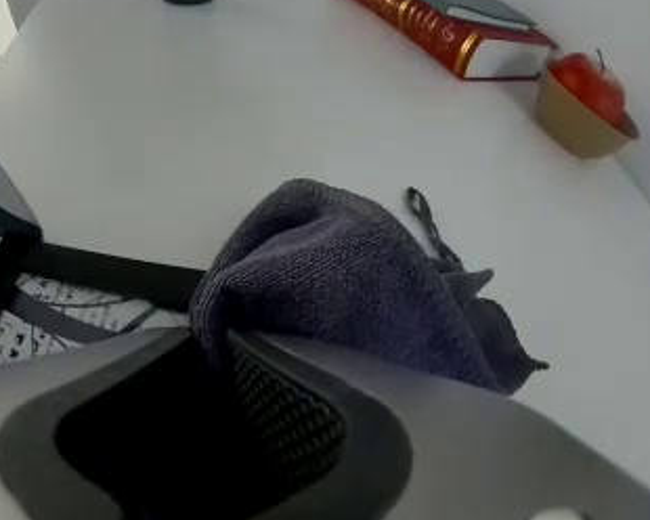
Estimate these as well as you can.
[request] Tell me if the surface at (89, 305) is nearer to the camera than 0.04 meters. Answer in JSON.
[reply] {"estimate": false}
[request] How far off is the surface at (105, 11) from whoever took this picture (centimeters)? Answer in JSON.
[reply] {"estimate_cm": 21.9}
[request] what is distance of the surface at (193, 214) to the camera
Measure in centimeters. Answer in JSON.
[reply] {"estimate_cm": 14.5}
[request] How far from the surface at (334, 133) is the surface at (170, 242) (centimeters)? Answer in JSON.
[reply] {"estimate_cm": 13.0}
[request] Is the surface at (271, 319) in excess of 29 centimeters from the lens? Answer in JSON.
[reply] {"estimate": false}
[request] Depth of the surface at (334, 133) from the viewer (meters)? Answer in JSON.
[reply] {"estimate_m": 0.203}
